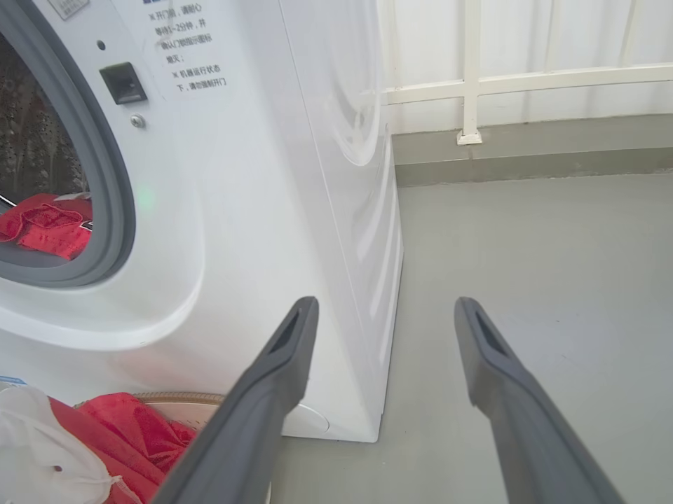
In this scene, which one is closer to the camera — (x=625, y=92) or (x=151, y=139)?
(x=151, y=139)

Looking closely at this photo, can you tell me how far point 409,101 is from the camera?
0.822 m

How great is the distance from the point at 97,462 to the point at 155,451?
0.092m

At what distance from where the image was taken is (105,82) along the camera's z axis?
20.5cm

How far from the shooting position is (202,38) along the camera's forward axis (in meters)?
0.162

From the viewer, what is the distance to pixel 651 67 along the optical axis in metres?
0.684

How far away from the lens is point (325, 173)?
24.7 centimetres

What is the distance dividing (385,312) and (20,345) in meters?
0.437

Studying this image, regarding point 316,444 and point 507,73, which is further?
point 507,73

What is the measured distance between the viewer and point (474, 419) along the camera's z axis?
42.0cm

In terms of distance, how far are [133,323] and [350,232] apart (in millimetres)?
244

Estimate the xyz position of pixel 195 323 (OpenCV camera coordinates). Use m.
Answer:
(-0.122, 0.062, 0.312)

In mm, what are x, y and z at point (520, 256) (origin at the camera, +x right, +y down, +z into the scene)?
(353, 9, 622)

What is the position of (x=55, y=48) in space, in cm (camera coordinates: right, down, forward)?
(-16.0, -11.6, 20.2)

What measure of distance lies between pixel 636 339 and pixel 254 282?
53.6 cm

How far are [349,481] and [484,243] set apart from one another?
48.6cm

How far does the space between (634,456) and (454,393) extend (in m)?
0.210

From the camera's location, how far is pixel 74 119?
22.5cm

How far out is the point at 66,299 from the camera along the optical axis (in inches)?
14.72

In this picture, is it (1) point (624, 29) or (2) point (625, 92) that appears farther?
(2) point (625, 92)

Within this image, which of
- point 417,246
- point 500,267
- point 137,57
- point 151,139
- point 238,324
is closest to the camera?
point 137,57

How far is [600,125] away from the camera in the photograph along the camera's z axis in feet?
2.663

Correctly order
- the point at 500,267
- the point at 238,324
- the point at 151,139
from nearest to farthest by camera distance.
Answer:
1. the point at 151,139
2. the point at 238,324
3. the point at 500,267
